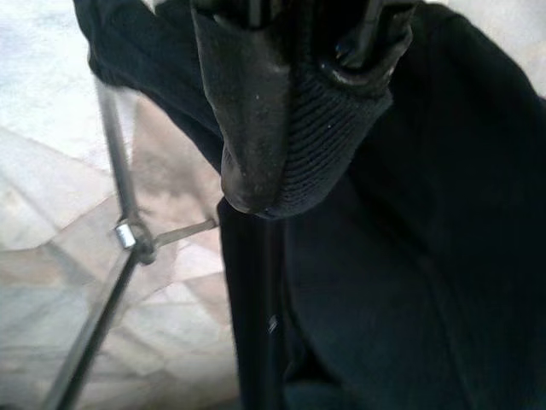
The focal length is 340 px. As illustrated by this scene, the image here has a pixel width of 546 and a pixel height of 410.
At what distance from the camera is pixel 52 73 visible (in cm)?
63.9

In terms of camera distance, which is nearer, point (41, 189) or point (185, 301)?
point (41, 189)

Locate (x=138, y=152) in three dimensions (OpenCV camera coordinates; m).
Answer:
(-0.301, -0.127, 0.744)

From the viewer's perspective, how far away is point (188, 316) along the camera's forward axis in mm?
1034

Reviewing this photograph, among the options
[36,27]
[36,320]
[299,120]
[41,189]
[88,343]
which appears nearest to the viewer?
[299,120]

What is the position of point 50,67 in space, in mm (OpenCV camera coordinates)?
(-427, -271, 634)

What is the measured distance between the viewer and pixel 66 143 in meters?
0.72

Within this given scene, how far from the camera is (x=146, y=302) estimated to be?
98.2 cm

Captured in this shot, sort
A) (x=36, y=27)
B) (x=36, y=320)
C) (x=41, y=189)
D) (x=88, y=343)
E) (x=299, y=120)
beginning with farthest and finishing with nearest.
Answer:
(x=36, y=320)
(x=41, y=189)
(x=36, y=27)
(x=88, y=343)
(x=299, y=120)

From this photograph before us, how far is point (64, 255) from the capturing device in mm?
871

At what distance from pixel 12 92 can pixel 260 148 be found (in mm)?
811

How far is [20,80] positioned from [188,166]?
353mm

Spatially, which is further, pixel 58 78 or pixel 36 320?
pixel 36 320

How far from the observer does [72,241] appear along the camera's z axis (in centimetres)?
85.2

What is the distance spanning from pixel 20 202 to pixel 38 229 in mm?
81

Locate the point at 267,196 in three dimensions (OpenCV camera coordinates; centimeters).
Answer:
(-0.1, -0.3, 6.9)

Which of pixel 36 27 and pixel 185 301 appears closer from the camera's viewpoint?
pixel 36 27

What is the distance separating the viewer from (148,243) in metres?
0.49

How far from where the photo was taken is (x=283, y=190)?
0.220 feet

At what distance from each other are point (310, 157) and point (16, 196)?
937 millimetres

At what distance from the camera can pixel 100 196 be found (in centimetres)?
79.5

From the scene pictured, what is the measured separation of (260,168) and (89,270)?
0.99m

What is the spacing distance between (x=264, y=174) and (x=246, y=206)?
0.55 inches
